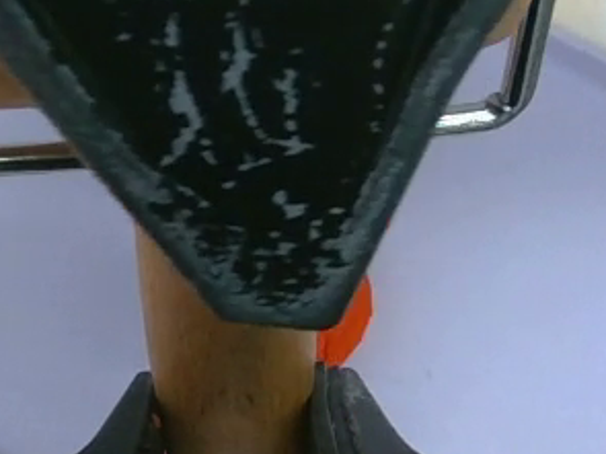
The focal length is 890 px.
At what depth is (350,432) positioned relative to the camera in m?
0.116

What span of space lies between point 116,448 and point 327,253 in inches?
1.77

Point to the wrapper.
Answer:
(352, 323)

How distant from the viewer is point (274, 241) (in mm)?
76

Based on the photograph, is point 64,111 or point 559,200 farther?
point 559,200

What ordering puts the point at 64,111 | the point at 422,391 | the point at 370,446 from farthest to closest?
the point at 422,391 > the point at 370,446 > the point at 64,111

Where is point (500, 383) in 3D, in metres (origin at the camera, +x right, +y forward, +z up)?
(0.065, 0.296, -0.052)

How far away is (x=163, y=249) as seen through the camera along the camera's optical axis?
0.247ft

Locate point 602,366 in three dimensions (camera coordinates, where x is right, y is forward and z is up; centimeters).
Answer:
(9.8, 29.5, -4.6)

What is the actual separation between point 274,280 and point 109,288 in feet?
0.781

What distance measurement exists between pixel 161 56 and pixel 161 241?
0.018 m

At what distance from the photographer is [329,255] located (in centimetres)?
7.8

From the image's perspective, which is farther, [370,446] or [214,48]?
[370,446]

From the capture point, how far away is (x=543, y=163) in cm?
30.3

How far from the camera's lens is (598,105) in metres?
0.305

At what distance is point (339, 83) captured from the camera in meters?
0.067

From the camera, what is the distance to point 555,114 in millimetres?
305

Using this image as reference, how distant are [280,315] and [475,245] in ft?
0.743
